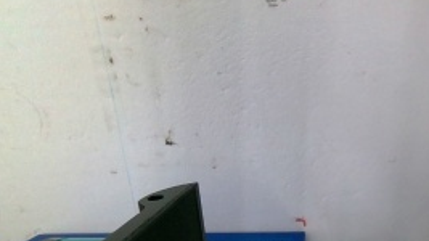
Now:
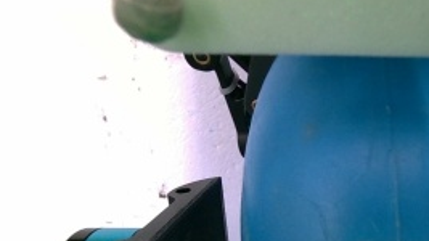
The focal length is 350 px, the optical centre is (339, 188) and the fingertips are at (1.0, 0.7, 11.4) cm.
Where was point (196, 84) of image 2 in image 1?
[205, 24]
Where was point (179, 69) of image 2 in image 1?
[187, 8]
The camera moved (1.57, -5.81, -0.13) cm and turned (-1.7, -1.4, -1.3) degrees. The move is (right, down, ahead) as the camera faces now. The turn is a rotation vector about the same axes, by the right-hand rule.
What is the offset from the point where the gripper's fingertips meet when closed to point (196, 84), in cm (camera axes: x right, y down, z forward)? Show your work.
Match in image 1: (205, 24)
Lens distortion: small
Corrected for the turn = (205, 24) rotated by (1.7, 1.4, 1.3) degrees = (217, 10)
Shift in y = 10 - 84 = -74 px
Pixels from centre = 10 - 188 = -178 px
Depth = (focal length · move down - pixels from centre · move ahead) / shift = (350 · (-5.81) - (-178) · (-0.13)) / (-74) = (-2033.5 - 23.14) / (-74) = -2056.64 / (-74) = 27.8 cm
Right of the camera = (x - centre x) · depth / focal length = (196 - 339) · 27.8 / 350 = -11.4 cm
Down from the camera = (y - centre y) · depth / focal length = (84 - 188) · 27.8 / 350 = -8.3 cm
Offset = (right, down, depth) - fingertips = (-11.4, -8.3, 27.8) - (1.0, 0.7, 11.4) = (-12.4, -9.0, 16.4) cm
If I closed now, would that point be between the fingertips? no
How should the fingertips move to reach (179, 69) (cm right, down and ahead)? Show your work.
Match in image 1: (187, 8)
Lens distortion: small
Corrected for the turn = (187, 8) rotated by (1.7, 1.4, 1.3) degrees = (199, -7)
Shift in y = -7 - 69 = -76 px
Pixels from centre = -7 - 188 = -195 px
Depth = (focal length · move down - pixels from centre · move ahead) / shift = (350 · (-5.81) - (-195) · (-0.13)) / (-76) = (-2033.5 - 25.35) / (-76) = -2058.85 / (-76) = 27.1 cm
Right of the camera = (x - centre x) · depth / focal length = (179 - 339) · 27.1 / 350 = -12.4 cm
Down from the camera = (y - centre y) · depth / focal length = (69 - 188) · 27.1 / 350 = -9.2 cm
Offset = (right, down, depth) - fingertips = (-12.4, -9.2, 27.1) - (1.0, 0.7, 11.4) = (-13.4, -9.9, 15.7) cm
If I closed now, would that point be between the fingertips? no
